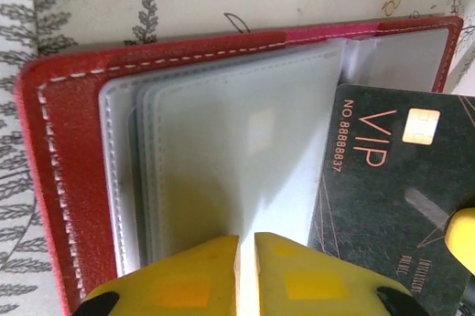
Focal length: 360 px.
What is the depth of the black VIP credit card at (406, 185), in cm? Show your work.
Real size ≈ 4.8 cm
Opposite edges: (325, 155), (467, 208)
Size in pixels = √((467 - 325)² + (208 - 155)²) = 152 px
Depth = focal length · real size / size in pixels = 360 · 4.8 / 152 = 11.4 cm
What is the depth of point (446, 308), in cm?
12.3
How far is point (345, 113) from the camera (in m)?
0.11
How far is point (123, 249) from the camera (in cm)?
7.5
